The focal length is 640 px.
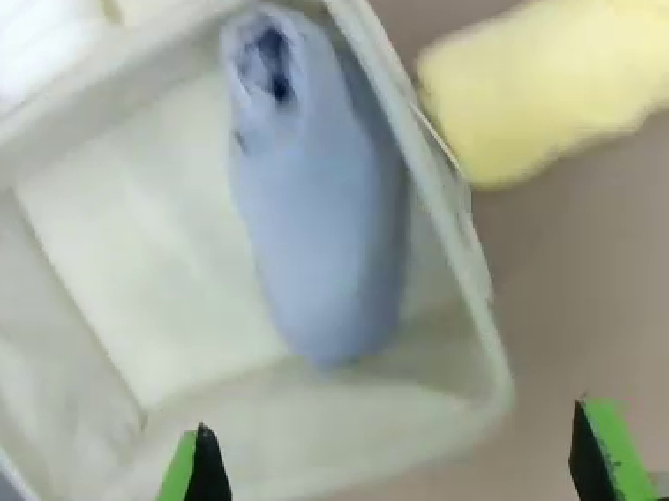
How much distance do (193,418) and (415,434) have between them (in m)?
0.171

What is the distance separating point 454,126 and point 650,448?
30.2cm

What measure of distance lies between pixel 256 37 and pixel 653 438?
16.10 inches

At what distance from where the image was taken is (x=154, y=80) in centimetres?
30.6

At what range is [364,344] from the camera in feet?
1.199

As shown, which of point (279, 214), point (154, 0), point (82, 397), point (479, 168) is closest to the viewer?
point (279, 214)

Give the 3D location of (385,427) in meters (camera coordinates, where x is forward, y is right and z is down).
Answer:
(0.302, 0.025, 0.086)

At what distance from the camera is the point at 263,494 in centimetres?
30.0

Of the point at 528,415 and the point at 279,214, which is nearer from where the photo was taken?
the point at 279,214

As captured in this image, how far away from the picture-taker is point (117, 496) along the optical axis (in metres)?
0.344

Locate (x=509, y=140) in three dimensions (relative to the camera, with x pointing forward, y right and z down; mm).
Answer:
(297, 84, -53)

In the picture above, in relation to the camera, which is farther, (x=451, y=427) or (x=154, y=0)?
(x=154, y=0)

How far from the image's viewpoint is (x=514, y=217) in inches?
14.98

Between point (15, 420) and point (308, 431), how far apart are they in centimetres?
18.1

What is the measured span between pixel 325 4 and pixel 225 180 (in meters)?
0.183

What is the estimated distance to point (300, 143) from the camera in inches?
7.51

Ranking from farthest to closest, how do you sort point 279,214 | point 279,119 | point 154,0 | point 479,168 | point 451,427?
point 154,0 → point 479,168 → point 451,427 → point 279,214 → point 279,119

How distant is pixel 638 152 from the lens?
1.175 feet

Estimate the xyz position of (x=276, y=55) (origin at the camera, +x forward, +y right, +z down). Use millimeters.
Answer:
(183, -17, -58)

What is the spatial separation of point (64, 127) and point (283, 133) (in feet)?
0.564

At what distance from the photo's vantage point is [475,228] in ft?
1.267

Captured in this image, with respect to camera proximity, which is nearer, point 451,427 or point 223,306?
point 451,427

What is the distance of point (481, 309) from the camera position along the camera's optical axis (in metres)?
0.267
